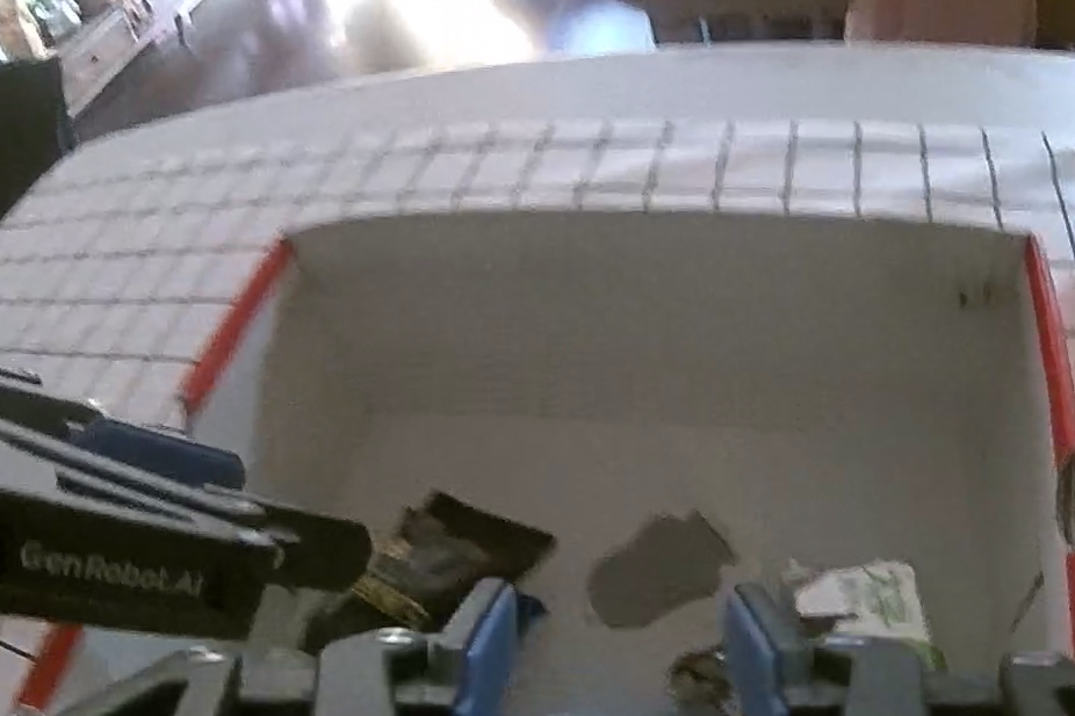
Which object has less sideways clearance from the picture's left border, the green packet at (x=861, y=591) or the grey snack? The grey snack.
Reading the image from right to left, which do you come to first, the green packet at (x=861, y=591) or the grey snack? The green packet.
